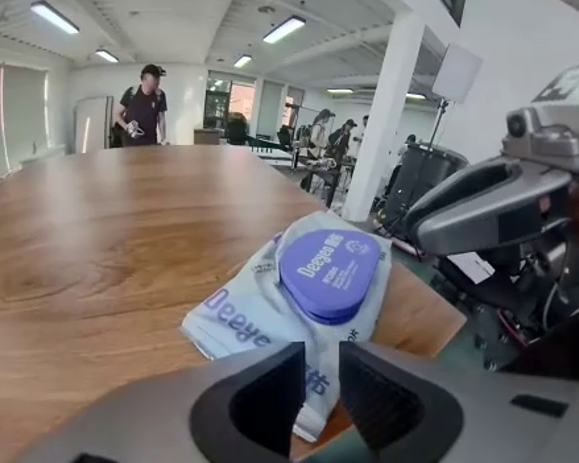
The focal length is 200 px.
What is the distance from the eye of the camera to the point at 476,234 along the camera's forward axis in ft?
0.28

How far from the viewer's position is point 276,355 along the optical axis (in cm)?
8.8

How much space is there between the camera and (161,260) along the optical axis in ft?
0.62

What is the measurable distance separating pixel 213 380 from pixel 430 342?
170 mm

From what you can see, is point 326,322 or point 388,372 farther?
point 326,322

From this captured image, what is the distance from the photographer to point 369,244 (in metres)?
0.19

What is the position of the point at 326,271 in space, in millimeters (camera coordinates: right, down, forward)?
(28, 31, 150)

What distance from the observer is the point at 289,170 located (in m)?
1.78

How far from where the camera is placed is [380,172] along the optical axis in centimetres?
208.5

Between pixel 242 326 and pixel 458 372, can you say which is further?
pixel 242 326

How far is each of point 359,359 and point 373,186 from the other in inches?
92.64

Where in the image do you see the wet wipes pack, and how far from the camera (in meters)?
[244, 311], 0.125 meters

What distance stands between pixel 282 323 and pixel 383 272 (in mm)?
111

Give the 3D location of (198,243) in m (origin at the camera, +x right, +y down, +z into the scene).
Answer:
(-0.104, 0.013, 0.222)

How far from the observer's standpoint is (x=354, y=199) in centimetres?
226.1

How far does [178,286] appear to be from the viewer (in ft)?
0.54

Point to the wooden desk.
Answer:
(70,259)

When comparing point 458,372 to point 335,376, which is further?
point 335,376

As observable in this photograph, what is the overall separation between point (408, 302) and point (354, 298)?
0.09 meters
